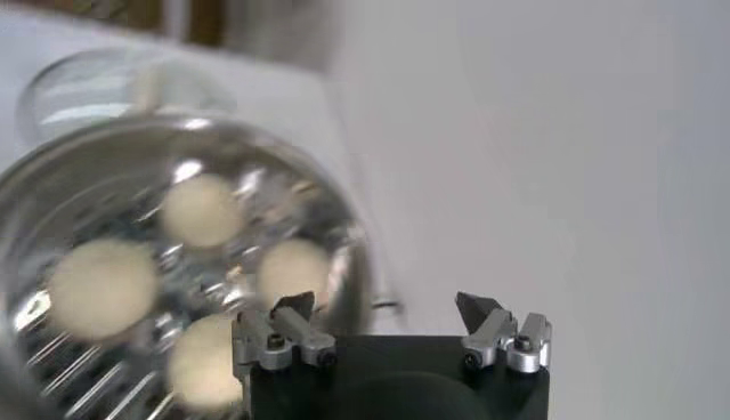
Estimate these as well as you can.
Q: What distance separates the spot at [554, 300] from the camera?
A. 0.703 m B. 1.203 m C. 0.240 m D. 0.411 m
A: D
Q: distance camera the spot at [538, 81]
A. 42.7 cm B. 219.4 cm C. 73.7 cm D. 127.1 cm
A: A
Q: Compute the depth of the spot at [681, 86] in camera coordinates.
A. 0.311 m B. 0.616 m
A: A
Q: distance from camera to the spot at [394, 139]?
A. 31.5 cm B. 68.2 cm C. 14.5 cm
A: B
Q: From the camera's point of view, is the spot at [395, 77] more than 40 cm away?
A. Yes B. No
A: A
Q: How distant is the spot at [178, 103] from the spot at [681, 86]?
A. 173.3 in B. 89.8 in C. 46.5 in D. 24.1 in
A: D
